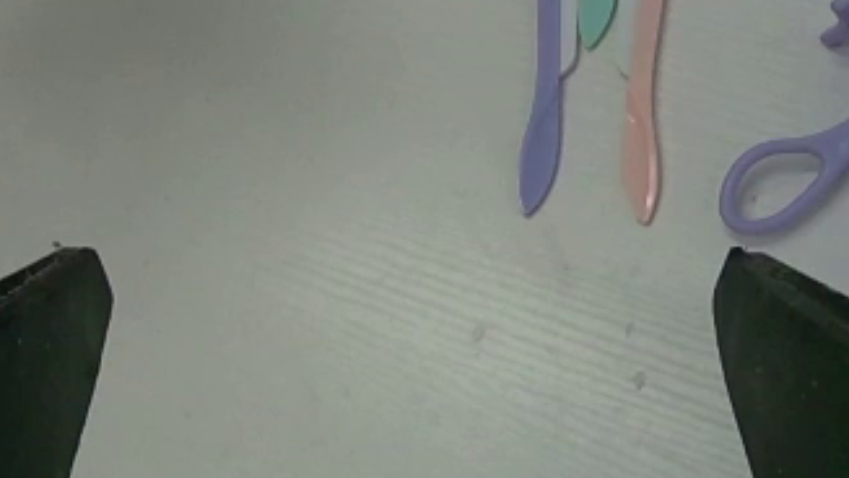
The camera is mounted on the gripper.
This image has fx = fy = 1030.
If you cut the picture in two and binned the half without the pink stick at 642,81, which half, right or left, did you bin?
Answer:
Left.
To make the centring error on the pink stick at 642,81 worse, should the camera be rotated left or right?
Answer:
Left.
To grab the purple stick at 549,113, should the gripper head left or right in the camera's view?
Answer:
Right.
